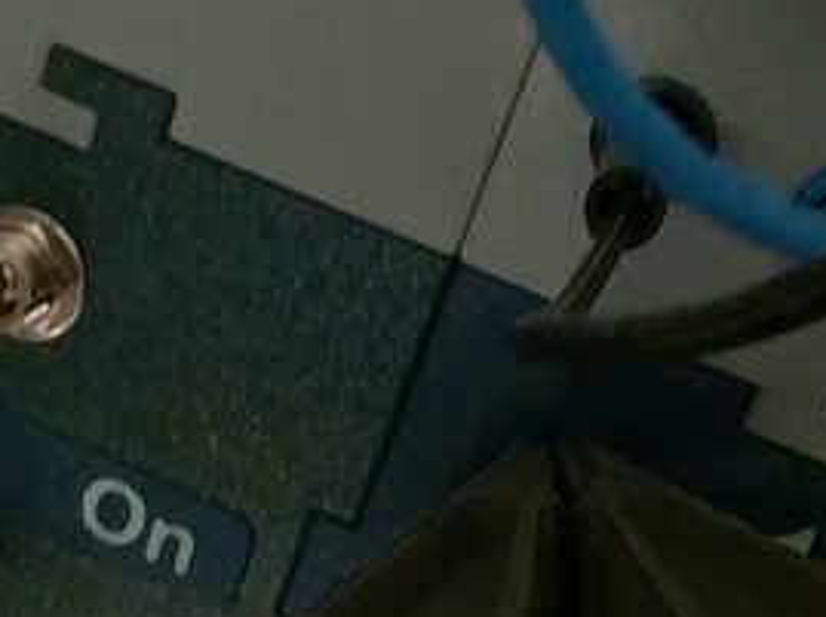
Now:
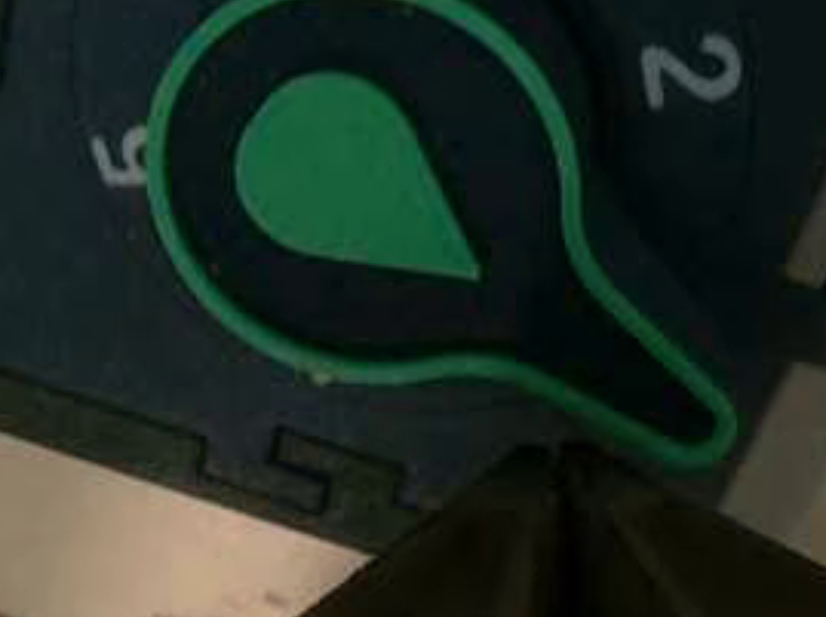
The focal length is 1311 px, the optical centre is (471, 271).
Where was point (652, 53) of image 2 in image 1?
out of view
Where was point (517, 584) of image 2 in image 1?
on the gripper
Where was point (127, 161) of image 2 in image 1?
out of view
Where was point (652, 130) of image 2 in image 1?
out of view
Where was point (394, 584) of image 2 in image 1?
on the gripper
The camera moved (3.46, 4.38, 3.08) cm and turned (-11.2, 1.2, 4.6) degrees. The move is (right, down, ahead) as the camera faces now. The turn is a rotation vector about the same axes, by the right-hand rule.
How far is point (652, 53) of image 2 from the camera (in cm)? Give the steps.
Same point in image 1: out of view, so can't triangulate
Estimated depth ≈ 13.3 cm
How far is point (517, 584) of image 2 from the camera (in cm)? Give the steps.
Same point in image 1: it moves with the camera, so can't triangulate
Estimated depth ≈ 10.0 cm
